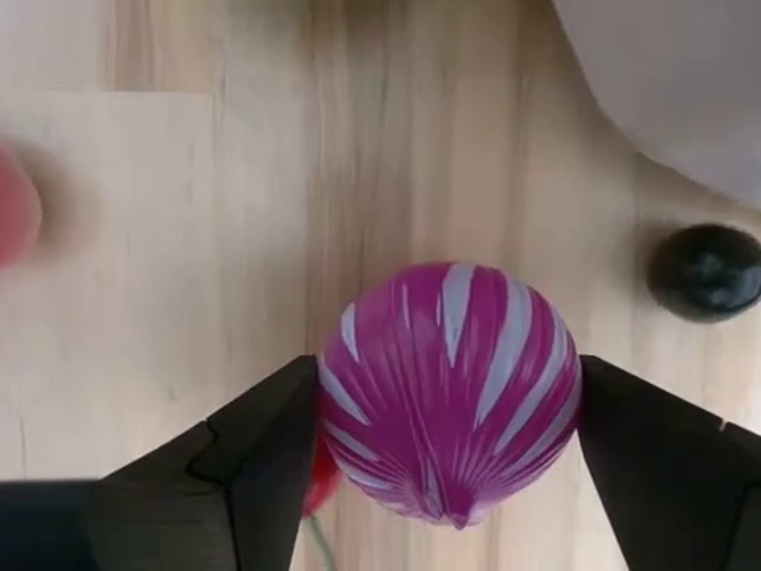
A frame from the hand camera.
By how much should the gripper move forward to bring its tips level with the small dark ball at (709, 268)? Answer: Roughly 1.6 cm.
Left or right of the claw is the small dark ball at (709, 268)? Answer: Right.
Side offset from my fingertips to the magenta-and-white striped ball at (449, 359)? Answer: Left by 0.4 cm.
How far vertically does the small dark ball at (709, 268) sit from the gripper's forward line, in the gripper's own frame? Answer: Up by 1.9 cm.
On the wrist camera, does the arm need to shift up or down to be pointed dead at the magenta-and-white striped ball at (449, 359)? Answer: Up.
